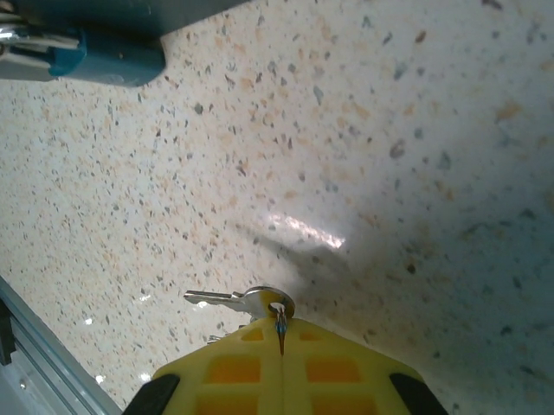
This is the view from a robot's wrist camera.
<question>What's the z-distance of the key at (235, 299) from the camera? [inches]</question>
<answer>4.3 inches</answer>
<question>I need to know which of the point at (308, 42) and the point at (163, 143) is farther from the camera.</question>
<answer>The point at (163, 143)</answer>
<question>What's the range from the camera to the point at (487, 99)? [inches]</question>
<answer>2.5 inches</answer>
<question>Report the depth value at the point at (428, 295). [inches]</question>
<answer>3.1 inches</answer>
<question>What's the spatial distance between the point at (211, 49) and the key at (235, 299)? [inches]</question>
<answer>3.0 inches</answer>
